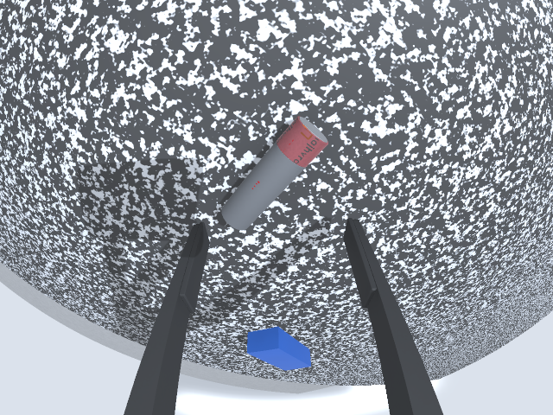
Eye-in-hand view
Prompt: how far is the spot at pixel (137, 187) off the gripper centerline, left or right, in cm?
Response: 6.5 left

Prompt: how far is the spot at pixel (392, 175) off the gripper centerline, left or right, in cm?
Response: 5.2 right

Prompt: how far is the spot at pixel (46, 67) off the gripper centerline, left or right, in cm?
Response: 10.0 left

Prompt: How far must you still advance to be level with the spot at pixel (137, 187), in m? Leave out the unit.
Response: 0.012

